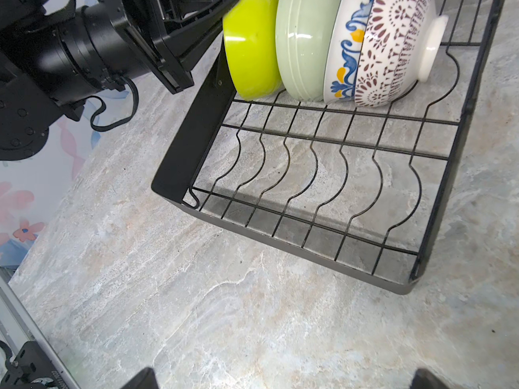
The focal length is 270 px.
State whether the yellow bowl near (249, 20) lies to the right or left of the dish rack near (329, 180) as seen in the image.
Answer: Left.
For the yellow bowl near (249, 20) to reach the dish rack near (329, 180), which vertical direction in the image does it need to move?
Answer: Down.
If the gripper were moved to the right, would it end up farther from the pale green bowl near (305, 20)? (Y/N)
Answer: N.
